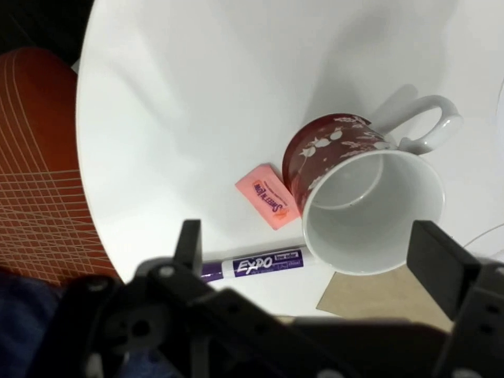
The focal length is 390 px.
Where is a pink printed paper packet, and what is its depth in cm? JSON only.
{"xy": [266, 197], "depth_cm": 33.5}
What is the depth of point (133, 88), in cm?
29.3
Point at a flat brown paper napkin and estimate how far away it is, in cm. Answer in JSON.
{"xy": [381, 293], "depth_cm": 39.5}
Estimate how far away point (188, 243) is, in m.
0.13
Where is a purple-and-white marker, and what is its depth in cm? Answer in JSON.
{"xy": [263, 264], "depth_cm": 35.5}
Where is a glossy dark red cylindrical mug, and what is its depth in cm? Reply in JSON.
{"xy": [365, 189], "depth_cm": 34.1}
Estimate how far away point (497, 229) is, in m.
0.37
